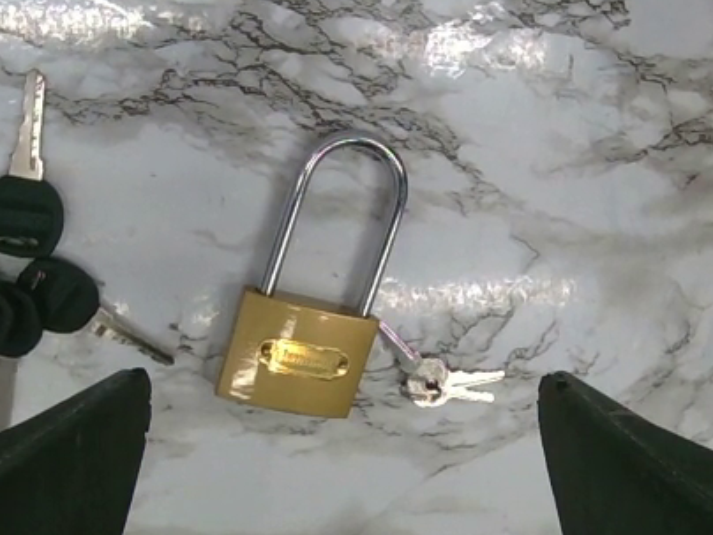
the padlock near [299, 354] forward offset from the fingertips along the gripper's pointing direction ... 7.6 cm
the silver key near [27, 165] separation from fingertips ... 15.8 cm
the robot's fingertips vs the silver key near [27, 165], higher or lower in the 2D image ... lower
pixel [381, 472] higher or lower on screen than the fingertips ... lower
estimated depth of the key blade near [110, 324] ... 26.4 cm
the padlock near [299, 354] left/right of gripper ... left
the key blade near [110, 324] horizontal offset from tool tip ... left 9.4 cm
